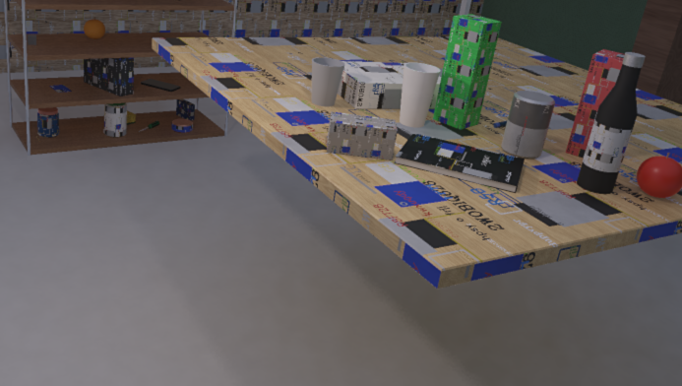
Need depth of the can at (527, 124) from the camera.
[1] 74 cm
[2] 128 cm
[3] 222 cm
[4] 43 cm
[2]

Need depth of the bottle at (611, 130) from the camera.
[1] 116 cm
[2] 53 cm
[1]

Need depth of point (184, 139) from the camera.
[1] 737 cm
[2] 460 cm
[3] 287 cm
[3]

